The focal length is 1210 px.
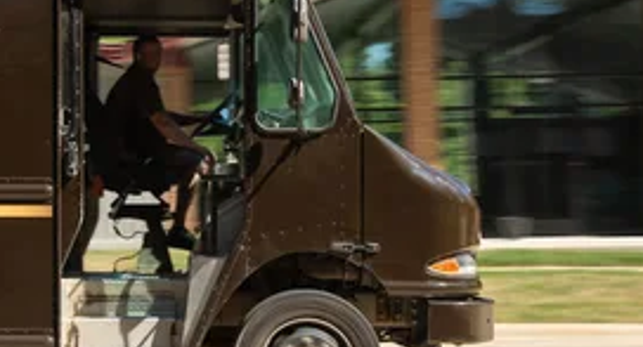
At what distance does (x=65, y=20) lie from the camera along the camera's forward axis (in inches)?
258

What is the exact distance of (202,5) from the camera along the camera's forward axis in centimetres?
708

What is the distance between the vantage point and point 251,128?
668 cm

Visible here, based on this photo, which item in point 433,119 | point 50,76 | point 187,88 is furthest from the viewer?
point 433,119

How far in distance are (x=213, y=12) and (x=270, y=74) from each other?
0.73 metres

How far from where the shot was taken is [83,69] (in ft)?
23.3

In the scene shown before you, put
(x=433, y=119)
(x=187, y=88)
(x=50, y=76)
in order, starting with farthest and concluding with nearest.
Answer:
1. (x=433, y=119)
2. (x=187, y=88)
3. (x=50, y=76)

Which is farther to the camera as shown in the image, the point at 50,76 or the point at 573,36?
the point at 573,36

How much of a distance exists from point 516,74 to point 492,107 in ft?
2.18

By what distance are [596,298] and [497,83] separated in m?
7.11

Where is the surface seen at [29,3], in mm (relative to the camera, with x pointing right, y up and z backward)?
(-1572, 916, -6422)

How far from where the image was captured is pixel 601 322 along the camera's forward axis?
12.2 m

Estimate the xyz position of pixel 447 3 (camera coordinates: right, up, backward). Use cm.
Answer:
(202, 273, -1948)

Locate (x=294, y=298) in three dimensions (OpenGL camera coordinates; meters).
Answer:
(-0.15, -0.70, -6.78)

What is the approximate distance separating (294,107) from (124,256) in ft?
5.51

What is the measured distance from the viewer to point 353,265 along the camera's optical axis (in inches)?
270

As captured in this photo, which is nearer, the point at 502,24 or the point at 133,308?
the point at 133,308

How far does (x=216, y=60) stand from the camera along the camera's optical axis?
7091mm

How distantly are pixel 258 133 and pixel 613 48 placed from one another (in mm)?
14487

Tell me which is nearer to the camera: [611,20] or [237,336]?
[237,336]

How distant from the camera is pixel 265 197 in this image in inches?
264

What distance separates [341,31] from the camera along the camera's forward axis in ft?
62.7

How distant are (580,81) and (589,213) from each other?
2.22 meters
